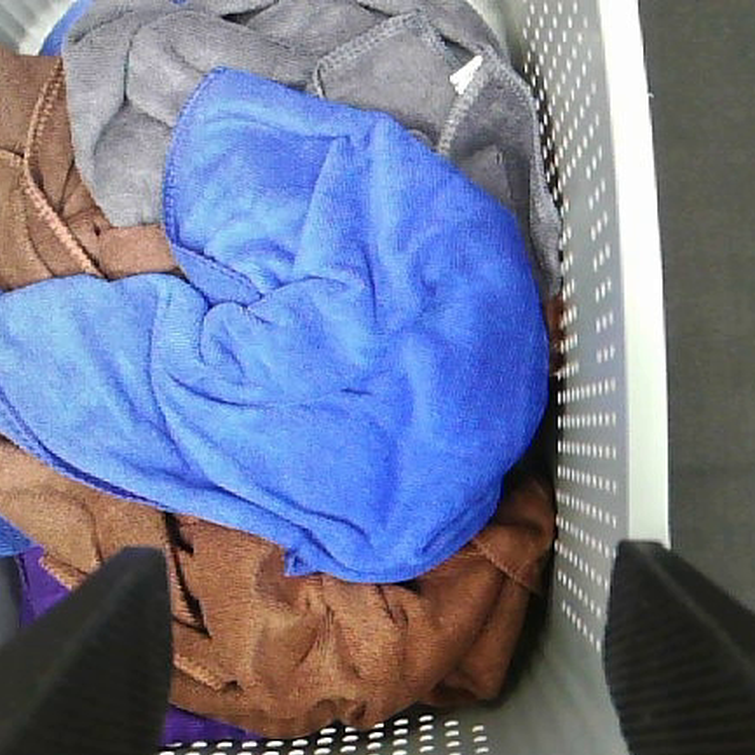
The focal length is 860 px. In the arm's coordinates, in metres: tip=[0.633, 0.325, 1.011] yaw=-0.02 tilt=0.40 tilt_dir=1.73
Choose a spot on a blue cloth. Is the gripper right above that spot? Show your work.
Blue cloth: pixel (332, 396)
Spot straight below the gripper: (414, 475)
Offset right in the picture ≈ -0.033 m
Offset up in the picture ≈ 0.031 m
Picture right, in the arm's axes = (cos(yaw), sin(yaw)) = (cos(-0.02), sin(-0.02)) = (1.000, -0.020)
Picture up, in the arm's axes = (-sin(yaw), cos(yaw)) = (0.020, 1.000)
Move = offset right × picture right + offset up × picture up = -0.033 × (1.000, -0.020) + 0.031 × (0.020, 1.000) = (-0.032, 0.032) m
New position = tip + move = (0.633, 0.325) + (-0.032, 0.032) = (0.601, 0.357) m
Length of the move = √((-0.032)² + 0.032²) = 0.045 m
Lined up (within 0.02 m)? 0.045 ≥ 0.02, so no
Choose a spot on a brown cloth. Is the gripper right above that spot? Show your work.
Brown cloth: pixel (281, 654)
Spot straight below the gripper: (414, 475)
Offset right in the picture ≈ -0.049 m
Offset up in the picture ≈ -0.067 m
Picture right, in the arm's axes = (cos(yaw), sin(yaw)) = (cos(-0.02), sin(-0.02)) = (1.000, -0.020)
Picture up, in the arm's axes = (-sin(yaw), cos(yaw)) = (0.020, 1.000)
Move = offset right × picture right + offset up × picture up = -0.049 × (1.000, -0.020) + (-0.067) × (0.020, 1.000) = (-0.050, -0.066) m
New position = tip + move = (0.633, 0.325) + (-0.050, -0.066) = (0.583, 0.259) m
Length of the move = √((-0.050)² + (-0.066)²) = 0.083 m
Lined up (within 0.02 m)? 0.083 ≥ 0.02, so no
